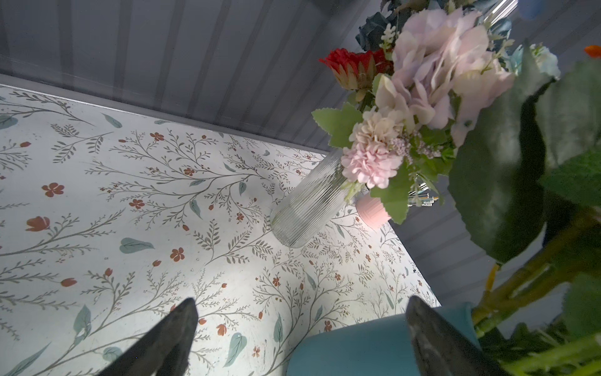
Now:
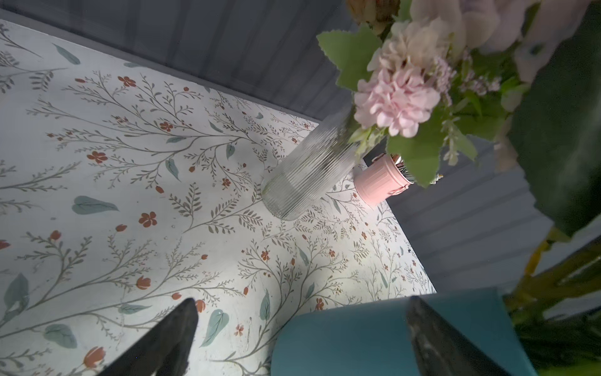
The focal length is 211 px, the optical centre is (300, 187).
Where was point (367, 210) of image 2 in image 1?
[370, 232]
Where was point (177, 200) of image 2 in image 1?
[200, 235]
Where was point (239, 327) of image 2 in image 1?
[256, 349]
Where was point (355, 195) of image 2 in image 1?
[357, 219]
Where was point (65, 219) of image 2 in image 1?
[115, 258]
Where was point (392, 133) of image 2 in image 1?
[369, 187]
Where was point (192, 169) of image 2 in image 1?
[211, 207]
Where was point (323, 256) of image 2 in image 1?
[329, 280]
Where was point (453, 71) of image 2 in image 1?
[407, 144]
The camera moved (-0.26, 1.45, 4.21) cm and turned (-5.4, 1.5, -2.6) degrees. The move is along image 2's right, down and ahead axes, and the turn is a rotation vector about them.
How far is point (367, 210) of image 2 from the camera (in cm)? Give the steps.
Match in image 1: (370, 232)
Lens distortion: small
Without the rotation = (370, 232) rotated by (5.4, -1.5, 2.6) degrees = (361, 214)
Shift in x = 361 - 367 = -6 px, too small to triangulate
Depth by eye ≈ 53.4 cm
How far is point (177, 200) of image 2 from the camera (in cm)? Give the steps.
Match in image 1: (200, 235)
Lens distortion: small
Without the rotation = (200, 235) rotated by (5.4, -1.5, 2.6) degrees = (193, 210)
Shift in x = 193 - 177 = 16 px
Pixels from centre = 193 - 300 = -107 px
Depth = (focal length * move right - pixels from centre * move ahead) / shift = (211 * (-0.26) - (-107) * 4.21) / 16 = (-54.86 - (-450.47)) / 16 = 395.61 / 16 = 24.7 cm
